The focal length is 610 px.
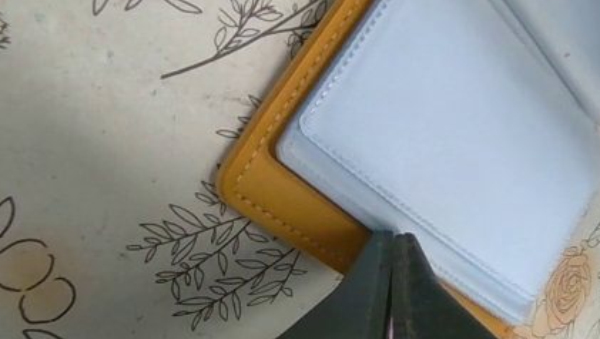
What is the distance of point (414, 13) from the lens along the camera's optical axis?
139 millimetres

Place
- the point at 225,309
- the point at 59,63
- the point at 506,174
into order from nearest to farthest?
the point at 59,63 → the point at 225,309 → the point at 506,174

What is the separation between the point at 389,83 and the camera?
0.453ft

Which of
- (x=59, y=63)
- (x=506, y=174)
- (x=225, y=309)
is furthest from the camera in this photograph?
(x=506, y=174)

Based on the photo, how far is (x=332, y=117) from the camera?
0.434 ft

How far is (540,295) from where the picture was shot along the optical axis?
193 millimetres

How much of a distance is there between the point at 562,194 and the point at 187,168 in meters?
0.112

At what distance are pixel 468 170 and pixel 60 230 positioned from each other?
9.3cm

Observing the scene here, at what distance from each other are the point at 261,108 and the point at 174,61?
0.064 feet

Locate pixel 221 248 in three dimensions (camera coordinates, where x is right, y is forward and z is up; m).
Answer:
(-0.015, 0.131, -0.016)

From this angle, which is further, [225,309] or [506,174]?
[506,174]

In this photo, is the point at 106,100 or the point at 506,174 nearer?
the point at 106,100

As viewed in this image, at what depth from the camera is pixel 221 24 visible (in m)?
0.123

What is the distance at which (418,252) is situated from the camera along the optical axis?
0.406 ft

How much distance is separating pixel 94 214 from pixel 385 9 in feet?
0.239

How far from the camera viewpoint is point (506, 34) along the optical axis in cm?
15.3

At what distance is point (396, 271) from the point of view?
0.374 feet

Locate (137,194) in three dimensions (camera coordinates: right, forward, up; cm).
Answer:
(-2.9, 12.1, -0.5)

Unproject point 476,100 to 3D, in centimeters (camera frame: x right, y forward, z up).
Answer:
(4.5, 15.1, 1.8)

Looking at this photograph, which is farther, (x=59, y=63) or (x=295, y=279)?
(x=295, y=279)

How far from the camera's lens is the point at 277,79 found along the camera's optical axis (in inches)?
5.15

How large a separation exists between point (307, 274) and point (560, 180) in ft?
0.275

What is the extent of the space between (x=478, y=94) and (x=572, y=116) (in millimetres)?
41
